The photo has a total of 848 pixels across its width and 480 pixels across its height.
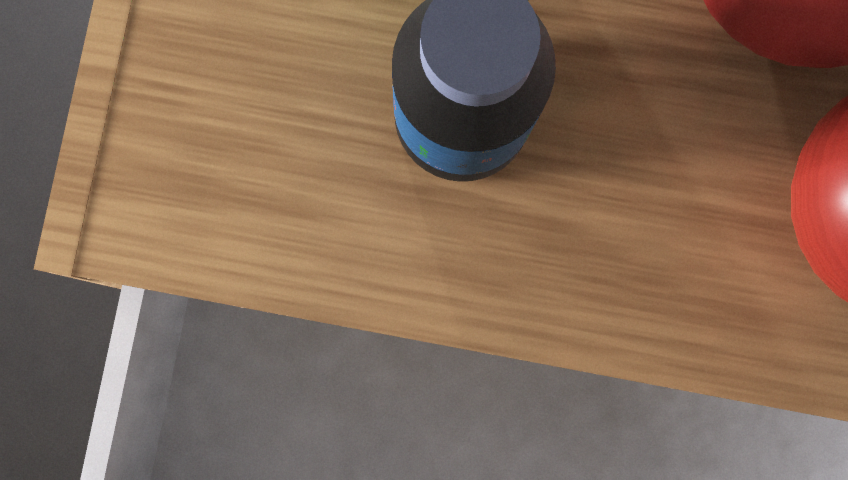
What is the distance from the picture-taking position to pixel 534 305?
1.209 feet

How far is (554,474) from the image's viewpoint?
0.475 metres

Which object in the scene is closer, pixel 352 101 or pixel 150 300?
pixel 352 101

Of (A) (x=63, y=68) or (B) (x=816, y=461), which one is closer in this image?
(B) (x=816, y=461)

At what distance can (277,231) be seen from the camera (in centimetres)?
37.0

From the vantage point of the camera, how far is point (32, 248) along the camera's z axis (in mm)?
960

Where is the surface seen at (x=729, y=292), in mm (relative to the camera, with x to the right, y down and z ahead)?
(100, 17, 370)

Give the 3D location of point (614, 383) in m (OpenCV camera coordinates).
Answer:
(0.081, 0.061, 0.479)

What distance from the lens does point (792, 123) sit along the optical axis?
37.6cm

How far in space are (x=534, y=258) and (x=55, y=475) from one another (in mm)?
693

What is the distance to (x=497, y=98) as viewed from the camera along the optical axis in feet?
0.946

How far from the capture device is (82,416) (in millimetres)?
947

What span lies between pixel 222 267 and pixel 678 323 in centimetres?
15.0

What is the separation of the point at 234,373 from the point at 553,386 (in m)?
0.135

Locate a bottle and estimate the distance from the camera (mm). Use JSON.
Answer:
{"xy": [470, 84], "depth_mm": 281}

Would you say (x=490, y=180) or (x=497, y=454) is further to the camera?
(x=497, y=454)

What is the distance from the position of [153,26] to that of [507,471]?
0.231 meters

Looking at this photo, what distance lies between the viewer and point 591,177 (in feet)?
1.223
